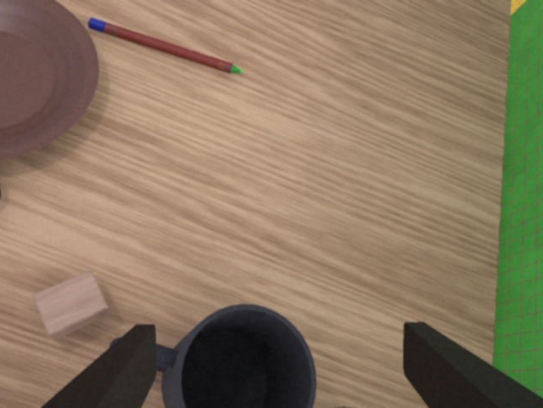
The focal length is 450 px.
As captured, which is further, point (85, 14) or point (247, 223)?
point (85, 14)

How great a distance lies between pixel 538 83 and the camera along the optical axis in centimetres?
63.1

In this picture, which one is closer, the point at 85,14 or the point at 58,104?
the point at 58,104

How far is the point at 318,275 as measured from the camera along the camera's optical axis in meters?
0.365

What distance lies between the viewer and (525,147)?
1.984 ft

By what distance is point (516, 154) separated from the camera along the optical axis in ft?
2.026

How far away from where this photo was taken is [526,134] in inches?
24.14

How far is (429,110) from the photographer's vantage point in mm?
472

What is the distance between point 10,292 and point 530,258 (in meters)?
0.515

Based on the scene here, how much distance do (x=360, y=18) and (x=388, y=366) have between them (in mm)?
354

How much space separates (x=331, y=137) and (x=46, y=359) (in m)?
0.291

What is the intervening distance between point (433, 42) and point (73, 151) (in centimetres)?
40.0

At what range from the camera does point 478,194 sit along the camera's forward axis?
0.448m

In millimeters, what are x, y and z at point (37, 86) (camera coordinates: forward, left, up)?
(350, 185, 93)

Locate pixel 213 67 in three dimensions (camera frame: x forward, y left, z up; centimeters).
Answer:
(40.7, 5.3, 12.3)

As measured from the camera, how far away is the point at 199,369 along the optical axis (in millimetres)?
307

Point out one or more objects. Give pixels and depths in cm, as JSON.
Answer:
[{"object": "pen", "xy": [162, 46], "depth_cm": 39.4}, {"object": "mug", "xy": [238, 363], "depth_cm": 31.7}, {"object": "block", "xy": [70, 304], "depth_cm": 27.6}]

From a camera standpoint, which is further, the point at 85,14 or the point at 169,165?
the point at 85,14
